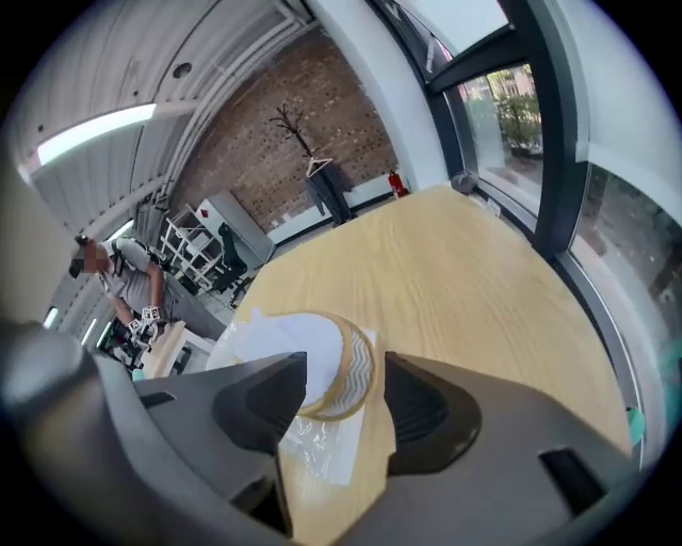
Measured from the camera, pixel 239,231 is 243.8 cm away.
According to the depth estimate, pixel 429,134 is 80.6 cm from the camera.
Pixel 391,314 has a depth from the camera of 17.9 cm.
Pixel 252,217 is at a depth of 277.1 cm.
